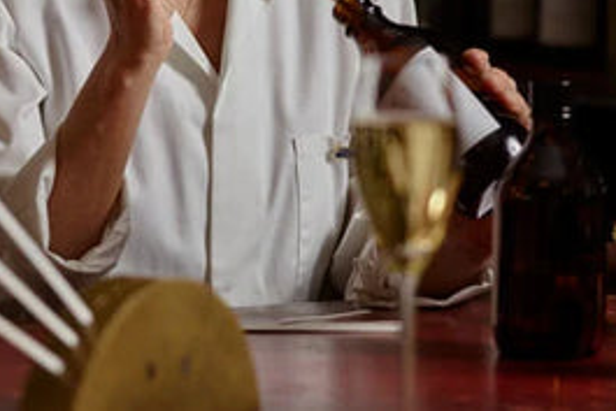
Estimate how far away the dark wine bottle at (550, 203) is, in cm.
155.5
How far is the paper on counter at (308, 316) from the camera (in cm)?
171.2
